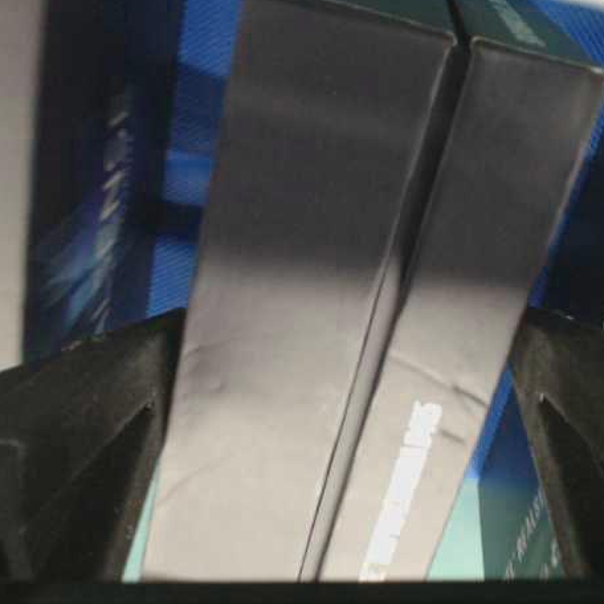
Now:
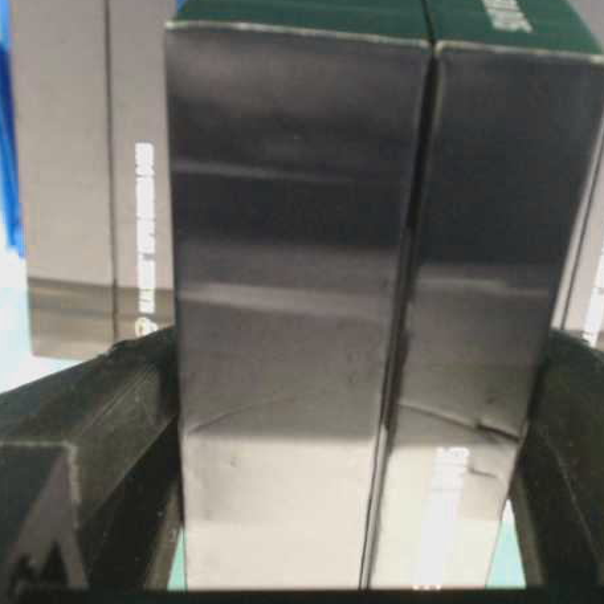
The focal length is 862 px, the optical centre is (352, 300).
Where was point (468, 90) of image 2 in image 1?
moved
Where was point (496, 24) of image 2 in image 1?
moved
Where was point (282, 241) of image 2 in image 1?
moved
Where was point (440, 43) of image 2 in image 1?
moved
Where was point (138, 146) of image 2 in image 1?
out of view
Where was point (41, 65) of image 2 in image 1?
out of view
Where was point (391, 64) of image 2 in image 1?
moved
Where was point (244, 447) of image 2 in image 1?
moved
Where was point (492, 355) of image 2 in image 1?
moved
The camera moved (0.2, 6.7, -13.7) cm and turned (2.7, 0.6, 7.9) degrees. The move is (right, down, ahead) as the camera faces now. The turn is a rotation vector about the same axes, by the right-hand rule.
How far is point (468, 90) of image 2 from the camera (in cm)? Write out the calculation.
In image 1: it moved, so can't triangulate
Estimated depth ≈ 9.8 cm
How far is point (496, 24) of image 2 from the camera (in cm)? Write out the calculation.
In image 1: it moved, so can't triangulate
Estimated depth ≈ 10.3 cm
